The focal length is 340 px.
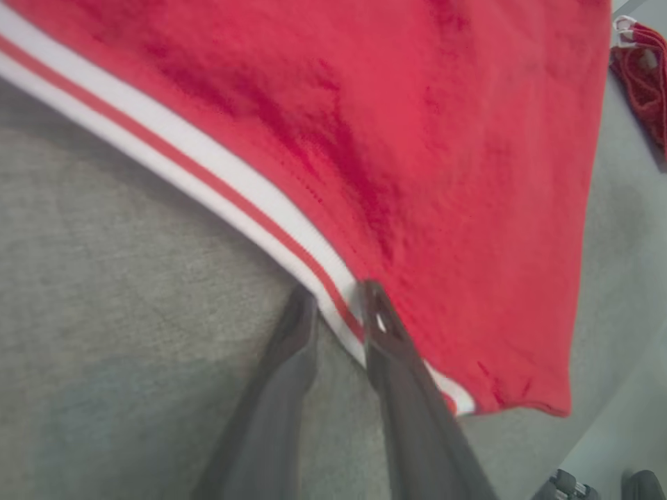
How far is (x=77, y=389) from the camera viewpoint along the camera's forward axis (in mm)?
78

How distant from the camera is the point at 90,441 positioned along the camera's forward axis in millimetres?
76

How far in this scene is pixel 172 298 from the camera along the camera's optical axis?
9.1cm

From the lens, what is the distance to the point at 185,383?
0.089 metres

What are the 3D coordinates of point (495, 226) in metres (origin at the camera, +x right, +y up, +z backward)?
(0.059, 0.009, -0.123)

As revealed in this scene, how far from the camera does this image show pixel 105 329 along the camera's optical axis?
84 millimetres

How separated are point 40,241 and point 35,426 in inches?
1.63

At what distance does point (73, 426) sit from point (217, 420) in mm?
32

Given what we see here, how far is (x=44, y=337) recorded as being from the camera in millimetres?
77

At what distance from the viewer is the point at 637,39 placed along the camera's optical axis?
26.9 centimetres

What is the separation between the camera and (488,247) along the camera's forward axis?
12.1cm

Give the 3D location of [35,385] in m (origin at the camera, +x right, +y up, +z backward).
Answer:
(-0.066, -0.030, -0.074)

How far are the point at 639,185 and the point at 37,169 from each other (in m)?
0.358

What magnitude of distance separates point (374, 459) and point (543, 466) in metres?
0.101

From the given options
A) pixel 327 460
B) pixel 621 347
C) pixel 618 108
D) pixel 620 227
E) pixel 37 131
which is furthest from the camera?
pixel 618 108

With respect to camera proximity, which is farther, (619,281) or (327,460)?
(619,281)

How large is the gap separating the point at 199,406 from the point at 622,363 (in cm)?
24.5

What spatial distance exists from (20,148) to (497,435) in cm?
18.3

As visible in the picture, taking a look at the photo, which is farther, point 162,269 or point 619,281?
point 619,281

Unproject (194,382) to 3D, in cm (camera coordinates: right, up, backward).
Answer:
(-3.7, -3.5, -9.0)

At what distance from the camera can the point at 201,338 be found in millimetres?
93

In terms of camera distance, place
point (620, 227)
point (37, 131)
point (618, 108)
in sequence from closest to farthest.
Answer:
point (37, 131), point (620, 227), point (618, 108)

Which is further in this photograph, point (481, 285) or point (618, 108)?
point (618, 108)
